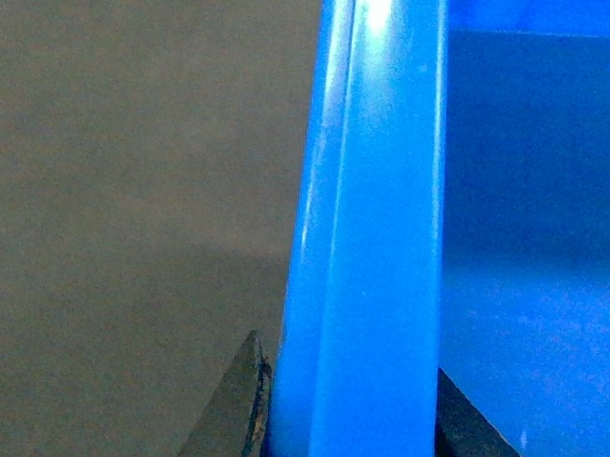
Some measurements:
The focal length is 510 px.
**What depth does the camera see the spot at pixel 550,322 at, in centimeters?**
23.2

**Is the spot at pixel 183,109 at a shallower depth than the spot at pixel 267,426? (yes/no)**
no

**The spot at pixel 421,359 is how far from the camera, in centimeters?**
6.5

